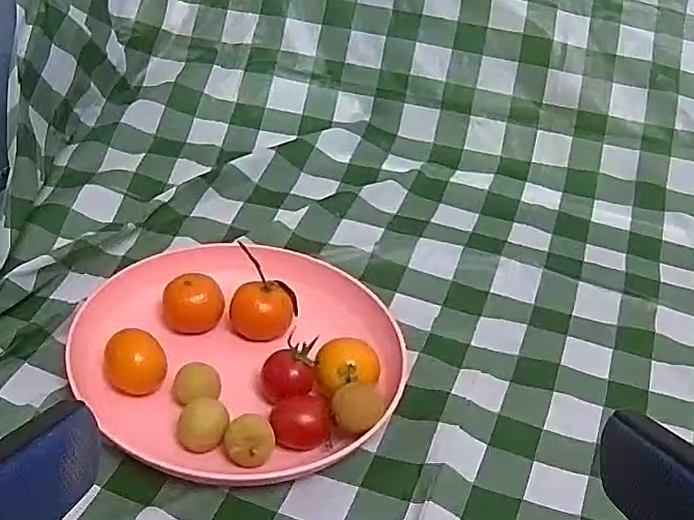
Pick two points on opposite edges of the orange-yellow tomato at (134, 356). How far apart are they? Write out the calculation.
True size ≈ 3.8 cm
Endpoints: (134, 329), (134, 395)
Apparent size = 395 - 329 = 66 px
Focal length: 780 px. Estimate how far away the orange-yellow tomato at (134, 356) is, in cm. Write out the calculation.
Distance = focal length · true size / apparent size = 780 · 3.8 / 66 = 44.9 cm
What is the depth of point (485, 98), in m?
0.682
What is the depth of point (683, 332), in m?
0.513
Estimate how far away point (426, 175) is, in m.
0.652
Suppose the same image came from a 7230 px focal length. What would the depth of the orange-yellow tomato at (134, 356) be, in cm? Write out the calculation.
Distance = focal length · true size / apparent size = 7230 · 3.8 / 66 = 416.3 cm
